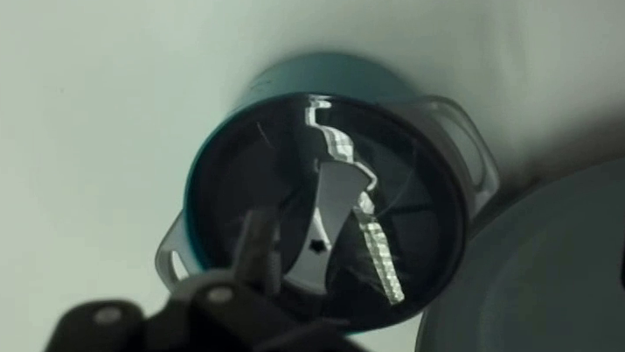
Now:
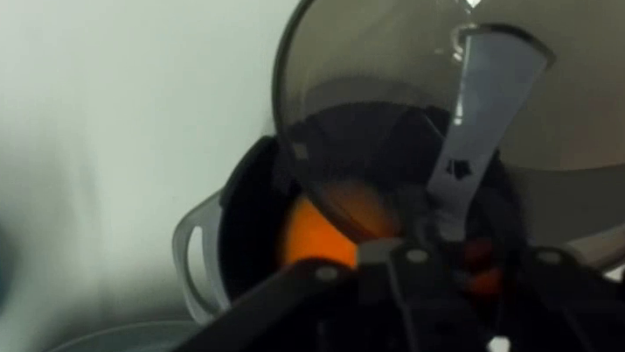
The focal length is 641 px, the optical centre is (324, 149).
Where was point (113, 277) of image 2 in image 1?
[537, 128]
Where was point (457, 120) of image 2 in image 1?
out of view
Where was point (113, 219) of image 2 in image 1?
[538, 67]
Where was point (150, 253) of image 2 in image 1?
[577, 97]
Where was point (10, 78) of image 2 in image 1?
out of view
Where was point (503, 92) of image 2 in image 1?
out of view
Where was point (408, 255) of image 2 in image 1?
on the gripper
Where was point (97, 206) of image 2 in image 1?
[522, 56]
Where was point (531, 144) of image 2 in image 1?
out of view
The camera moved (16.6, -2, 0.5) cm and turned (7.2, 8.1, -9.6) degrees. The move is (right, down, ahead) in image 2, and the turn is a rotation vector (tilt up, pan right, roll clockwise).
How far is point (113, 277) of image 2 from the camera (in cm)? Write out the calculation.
Same point in image 1: (537, 128)
Lens distortion: small
Without the rotation = (537, 128) rotated by (-7.2, -8.1, 9.6) degrees = (436, 235)
Disparity in x = 436 - 113 = 323 px
Pixels from centre = 436 - 324 = 112 px
Depth = (focal length · move right - pixels from centre · move ahead) / disparity = (641 · 16.6 - 112 · 0.5) / 323 = (10640.6 - 56) / 323 = 10584.6 / 323 = 32.8 cm
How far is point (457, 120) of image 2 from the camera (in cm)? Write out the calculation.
Same point in image 1: out of view, so can't triangulate
Depth by eye ≈ 16.4 cm
